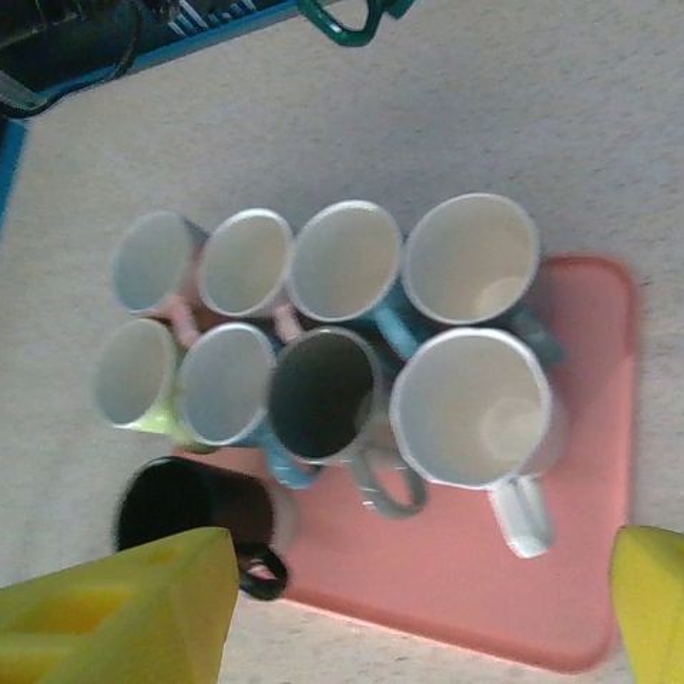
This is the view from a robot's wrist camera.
What move in the plane normal to the approach direction makes the tool tip face the pink tray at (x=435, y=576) head-on? (in millimetres) Roughly is fine. Right 12 mm, down 237 mm
Teleop check — nudging the hand 500 mm forward, would it still be short of the white mug at (x=473, y=250)? Reply YES or NO. NO
How far is the pink tray in front of your fingers, counting only the direction they point? (in millimetres) Roughly is fine. 205 mm
Please say if the black mug at (x=178, y=495) is on the left or right of the tool. Left
Relative to my fingertips, how far to the side is the white mug at (x=473, y=250)? (in millimetres) Roughly is fine. Right 34 mm
